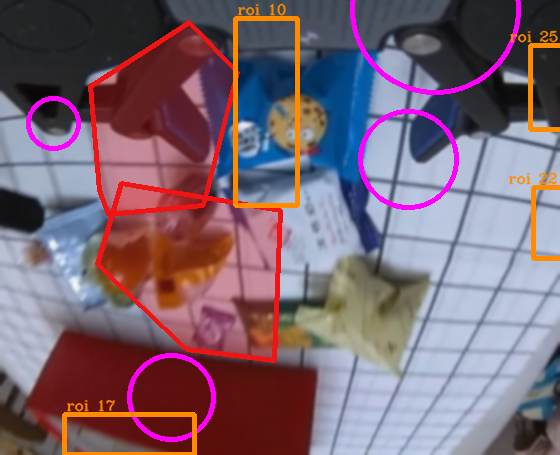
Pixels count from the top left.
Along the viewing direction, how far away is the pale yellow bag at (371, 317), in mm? 226
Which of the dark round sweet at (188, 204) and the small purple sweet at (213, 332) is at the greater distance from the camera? small purple sweet
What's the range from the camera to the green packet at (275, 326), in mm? 282
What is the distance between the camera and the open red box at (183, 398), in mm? 301
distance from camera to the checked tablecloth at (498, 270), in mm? 232
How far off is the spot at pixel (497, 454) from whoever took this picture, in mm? 992
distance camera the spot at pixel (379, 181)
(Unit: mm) 210
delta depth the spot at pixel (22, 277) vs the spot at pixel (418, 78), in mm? 154
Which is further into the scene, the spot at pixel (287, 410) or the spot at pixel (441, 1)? spot at pixel (287, 410)
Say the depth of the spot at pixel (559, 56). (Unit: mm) 52
